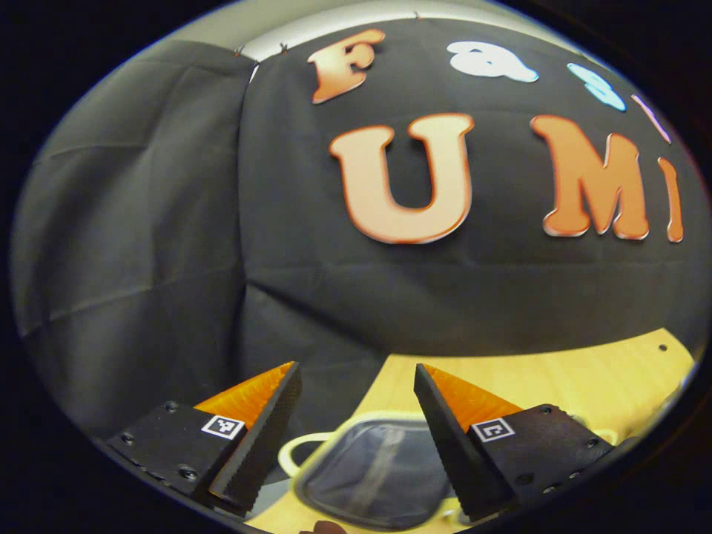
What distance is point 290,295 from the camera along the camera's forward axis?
690mm

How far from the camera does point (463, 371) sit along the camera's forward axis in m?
0.54

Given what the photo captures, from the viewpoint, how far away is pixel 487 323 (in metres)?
0.51

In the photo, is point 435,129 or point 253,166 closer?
point 435,129

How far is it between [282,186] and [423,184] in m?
0.39

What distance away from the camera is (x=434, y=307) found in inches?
22.59

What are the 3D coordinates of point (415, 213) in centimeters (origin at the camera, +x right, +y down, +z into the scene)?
(13.3, -13.6, 50.8)

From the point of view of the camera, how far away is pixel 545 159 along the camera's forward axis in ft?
1.15

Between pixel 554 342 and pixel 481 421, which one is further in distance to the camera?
pixel 554 342

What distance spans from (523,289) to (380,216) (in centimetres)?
38.9

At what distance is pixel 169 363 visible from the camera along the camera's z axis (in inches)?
17.56

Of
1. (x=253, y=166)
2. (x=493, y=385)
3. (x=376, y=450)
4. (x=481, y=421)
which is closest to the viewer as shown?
(x=481, y=421)

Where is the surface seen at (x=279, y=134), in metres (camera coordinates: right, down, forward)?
(-0.240, -0.468, 0.605)

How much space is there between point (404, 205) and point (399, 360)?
1.701 feet

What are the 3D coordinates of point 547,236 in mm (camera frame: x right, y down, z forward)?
(432, -80, 404)

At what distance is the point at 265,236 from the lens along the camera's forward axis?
0.66m

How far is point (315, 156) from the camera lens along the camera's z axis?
572mm

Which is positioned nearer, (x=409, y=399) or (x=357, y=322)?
(x=409, y=399)

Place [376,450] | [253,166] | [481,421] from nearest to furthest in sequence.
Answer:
[481,421], [376,450], [253,166]

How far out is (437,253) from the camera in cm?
51.5

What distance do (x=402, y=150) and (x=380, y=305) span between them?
0.46m

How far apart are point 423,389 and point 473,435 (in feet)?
0.20

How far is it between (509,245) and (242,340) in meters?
0.81
